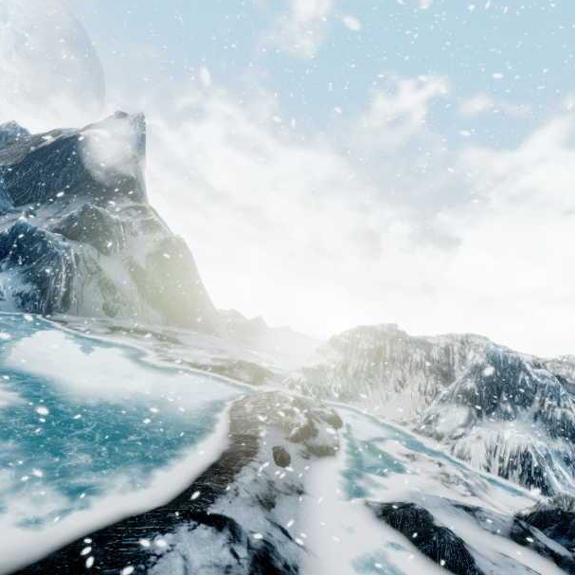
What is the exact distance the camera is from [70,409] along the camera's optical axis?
7812mm

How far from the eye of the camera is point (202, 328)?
33.8 meters

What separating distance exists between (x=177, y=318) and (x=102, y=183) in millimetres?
26735

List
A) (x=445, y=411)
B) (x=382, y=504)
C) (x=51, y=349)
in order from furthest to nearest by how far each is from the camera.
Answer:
(x=445, y=411), (x=51, y=349), (x=382, y=504)

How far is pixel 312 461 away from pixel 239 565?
4.34 m

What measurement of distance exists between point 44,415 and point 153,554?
18.8 ft

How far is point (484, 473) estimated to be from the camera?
10.4 meters

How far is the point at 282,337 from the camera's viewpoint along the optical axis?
157ft

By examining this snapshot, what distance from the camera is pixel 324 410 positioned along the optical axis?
39.1 feet

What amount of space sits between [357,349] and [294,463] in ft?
44.2

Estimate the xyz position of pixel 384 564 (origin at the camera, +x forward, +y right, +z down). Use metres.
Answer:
(4.99, 1.59, 4.56)

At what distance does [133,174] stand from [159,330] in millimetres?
33640

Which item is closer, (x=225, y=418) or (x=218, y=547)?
(x=218, y=547)

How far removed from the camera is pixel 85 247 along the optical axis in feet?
94.2

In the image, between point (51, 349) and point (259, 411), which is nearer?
point (259, 411)

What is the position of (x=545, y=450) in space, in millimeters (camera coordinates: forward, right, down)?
(11557, 9852, 6244)

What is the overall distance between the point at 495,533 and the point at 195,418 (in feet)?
25.7

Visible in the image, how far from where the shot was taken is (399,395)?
57.4 feet

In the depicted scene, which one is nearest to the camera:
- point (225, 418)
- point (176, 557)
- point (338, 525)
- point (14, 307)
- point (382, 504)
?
point (176, 557)

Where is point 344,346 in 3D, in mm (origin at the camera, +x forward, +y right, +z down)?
(19853, 3731, 3876)

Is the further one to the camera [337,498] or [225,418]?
[225,418]

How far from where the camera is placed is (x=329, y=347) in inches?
810

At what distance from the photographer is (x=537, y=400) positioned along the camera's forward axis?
15.2 metres
